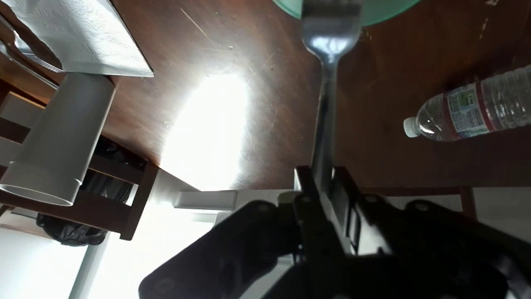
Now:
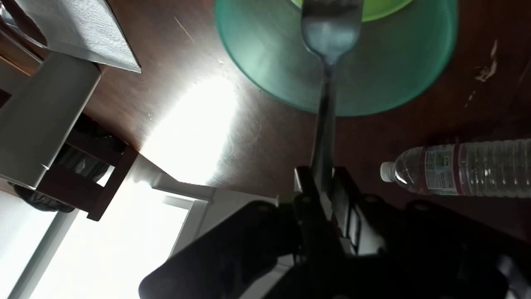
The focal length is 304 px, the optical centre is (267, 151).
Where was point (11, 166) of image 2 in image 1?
[48, 184]
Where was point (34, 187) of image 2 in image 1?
[71, 202]
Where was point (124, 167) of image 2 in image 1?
[147, 184]
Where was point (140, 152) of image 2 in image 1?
[160, 166]
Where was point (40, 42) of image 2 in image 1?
[56, 66]
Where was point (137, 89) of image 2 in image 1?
[152, 97]
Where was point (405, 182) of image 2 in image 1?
[432, 131]
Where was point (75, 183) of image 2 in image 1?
[103, 207]
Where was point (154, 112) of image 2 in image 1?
[170, 118]
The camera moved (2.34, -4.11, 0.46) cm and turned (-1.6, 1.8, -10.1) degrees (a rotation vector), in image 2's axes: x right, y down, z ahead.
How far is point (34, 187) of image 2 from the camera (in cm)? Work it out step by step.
Match in image 1: (71, 202)
Lens distortion: small
Without the rotation = (71, 202) rotated by (1.6, -1.8, 10.1) degrees = (52, 158)
Parallax in y = 158 − 187 = -29 px
Pixels from centre = 158 − 151 = 7 px
Depth = (focal length × move down − pixels from centre × move ahead) ÷ parallax = (304 × (-4.11) − 7 × 0.46) ÷ (-29) = (-1249.44 − 3.22) ÷ (-29) = -1252.66 ÷ (-29) = 43.2 cm
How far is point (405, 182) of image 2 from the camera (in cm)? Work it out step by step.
Match in image 1: (432, 131)
Lens distortion: small
Without the rotation = (432, 131) rotated by (1.6, -1.8, 10.1) degrees = (422, 151)
Parallax in y = 151 − 182 = -31 px
Pixels from centre = 151 − 151 = 0 px
Depth = (focal length × move down − pixels from centre × move ahead) ÷ parallax = (304 × (-4.11) − 0 × 0.46) ÷ (-31) = (-1249.44 − 0) ÷ (-31) = -1249.44 ÷ (-31) = 40.3 cm
